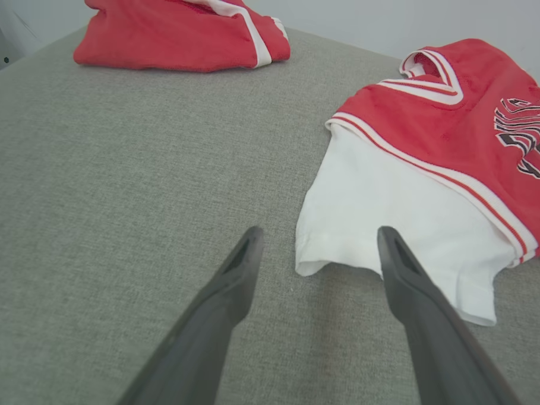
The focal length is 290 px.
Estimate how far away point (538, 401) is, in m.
0.13
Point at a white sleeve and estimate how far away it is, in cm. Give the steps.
Position in the image: (411, 208)
Endpoints: (305, 196), (514, 258)
Apparent size = √((514 − 305)² + (258 − 196)²) = 218 px
Real size ≈ 11.9 cm
Distance from the camera = focal length × real size / apparent size = 290 × 11.9 / 218 = 15.8 cm
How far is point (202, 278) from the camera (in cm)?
13.6
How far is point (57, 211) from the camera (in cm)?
14.2
